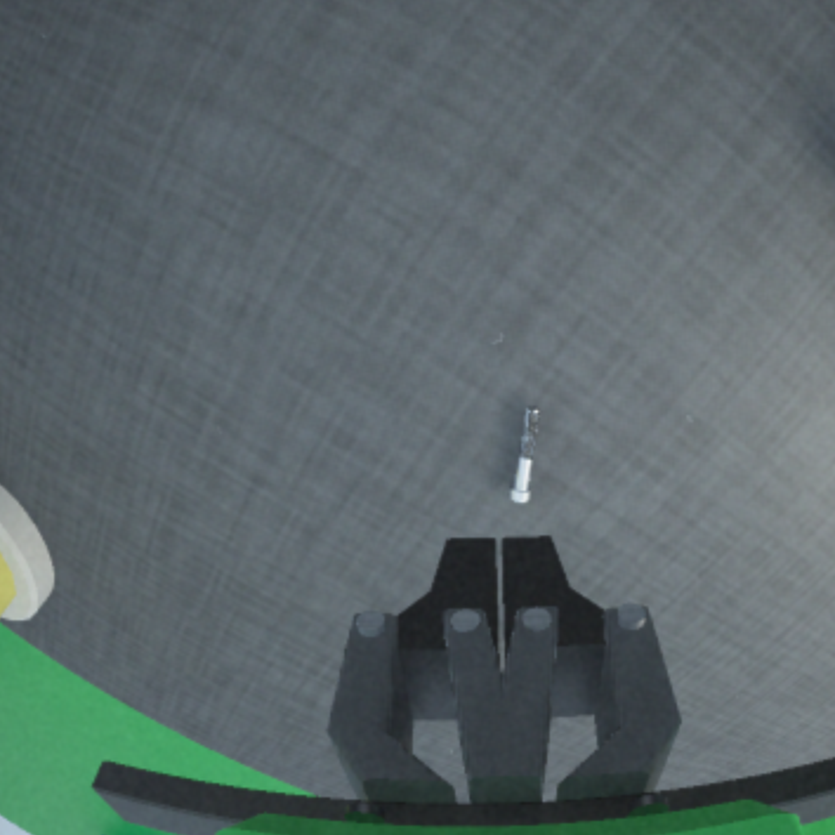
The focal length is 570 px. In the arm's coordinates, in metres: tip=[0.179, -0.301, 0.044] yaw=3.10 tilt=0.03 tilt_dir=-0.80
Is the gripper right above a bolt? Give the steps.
Bolt: pixel (524, 456)
Where the gripper would land: (500, 402)
Gap right in the picture: about 0.008 m
Gap up in the picture: about -0.018 m
Picture right, in the arm's axes = (cos(yaw), sin(yaw)) = (cos(3.10), sin(3.10)) = (-0.999, 0.042)
Picture up, in the arm's axes = (-sin(yaw), cos(yaw)) = (-0.042, -0.999)
Move = gap right * picture right + gap up * picture up = 0.008 * (-0.999, 0.042) + (-0.018) * (-0.042, -0.999) = (-0.007, 0.018) m
New position = tip + move = (0.179, -0.301) + (-0.007, 0.018) = (0.172, -0.283) m
Distance to move = sqrt((-0.007)^2 + 0.018^2) = 0.019 m
Lined up (within 0.02 m)? 0.019 < 0.02, so yes
